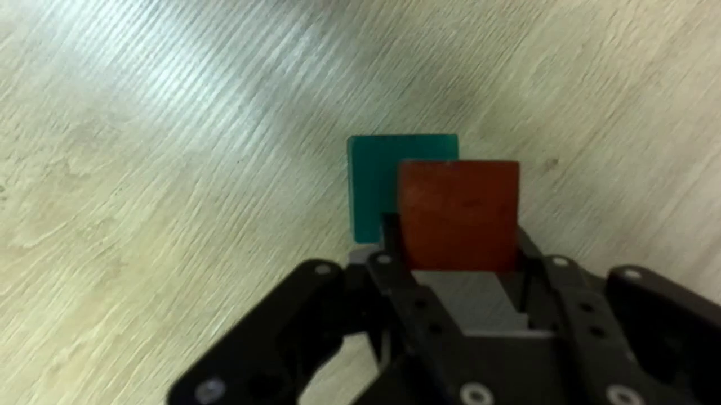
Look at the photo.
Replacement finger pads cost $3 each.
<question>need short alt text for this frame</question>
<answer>Gripper holding a red block by a teal one</answer>
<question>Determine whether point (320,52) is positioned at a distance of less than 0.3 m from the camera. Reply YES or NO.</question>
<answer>YES</answer>
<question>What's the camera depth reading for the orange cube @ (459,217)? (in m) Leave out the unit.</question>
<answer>0.146</answer>
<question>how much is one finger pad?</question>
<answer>$3</answer>
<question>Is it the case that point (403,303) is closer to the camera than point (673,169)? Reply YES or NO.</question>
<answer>YES</answer>
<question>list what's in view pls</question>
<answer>A red block, a teal block and a black gripper.</answer>
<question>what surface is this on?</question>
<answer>Light wood-grain surface</answer>
